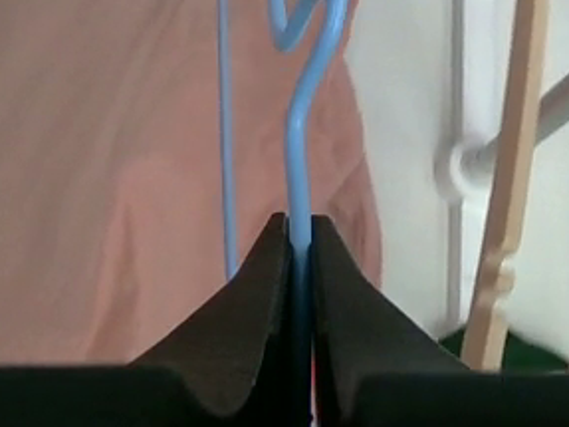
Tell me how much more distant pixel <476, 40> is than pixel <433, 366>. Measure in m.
0.575 m
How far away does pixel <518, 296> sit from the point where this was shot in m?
0.620 m
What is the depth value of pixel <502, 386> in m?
0.034 m
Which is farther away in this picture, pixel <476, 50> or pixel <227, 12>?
Pixel <476, 50>
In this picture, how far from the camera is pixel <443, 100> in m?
0.649 m
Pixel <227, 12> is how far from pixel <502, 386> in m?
0.422 m
